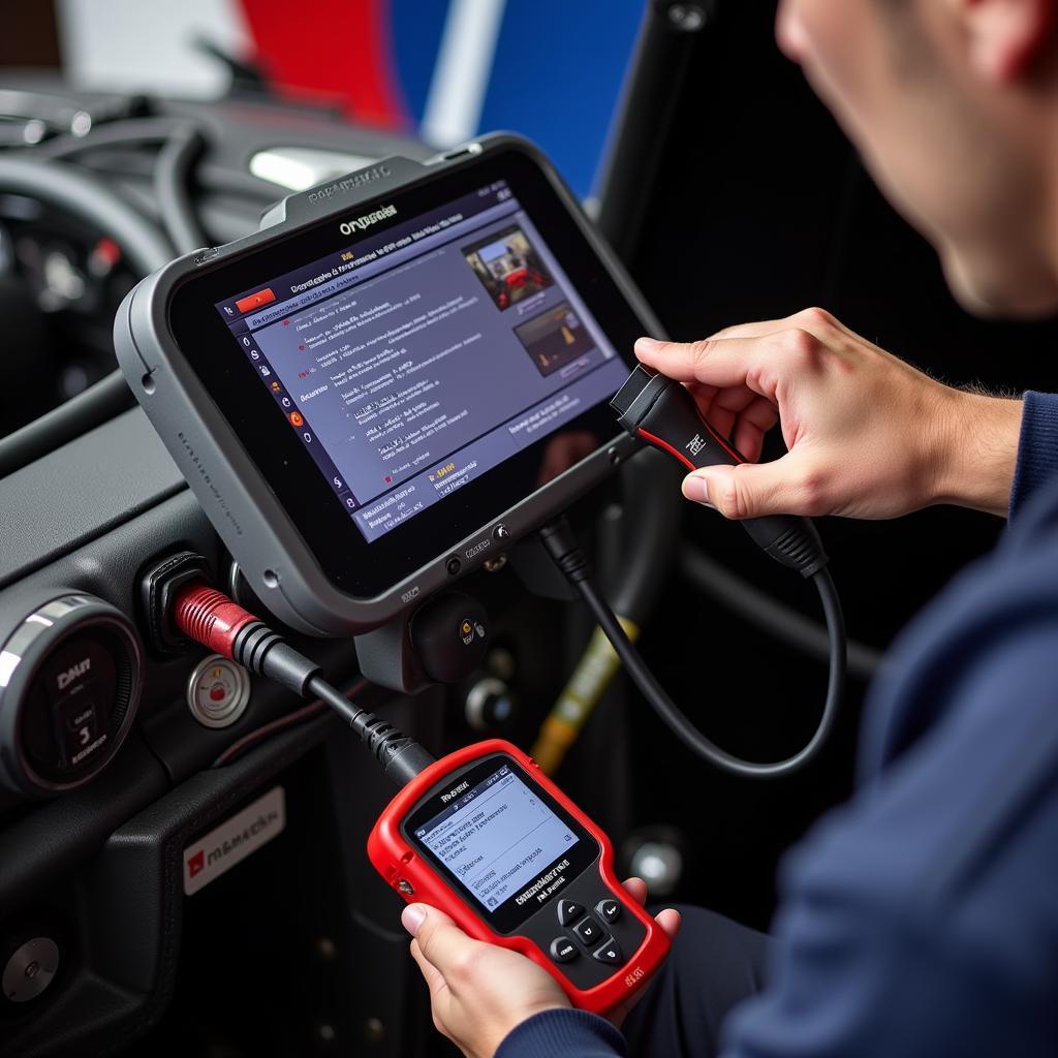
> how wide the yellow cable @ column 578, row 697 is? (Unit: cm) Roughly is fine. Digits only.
2
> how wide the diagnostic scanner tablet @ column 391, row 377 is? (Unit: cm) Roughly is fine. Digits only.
21
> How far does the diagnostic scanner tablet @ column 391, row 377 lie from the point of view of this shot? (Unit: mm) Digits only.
813
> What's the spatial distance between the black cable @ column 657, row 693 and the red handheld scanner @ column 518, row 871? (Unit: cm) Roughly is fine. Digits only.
13
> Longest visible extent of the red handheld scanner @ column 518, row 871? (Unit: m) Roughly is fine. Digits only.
0.13
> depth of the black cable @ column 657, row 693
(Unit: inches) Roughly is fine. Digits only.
34
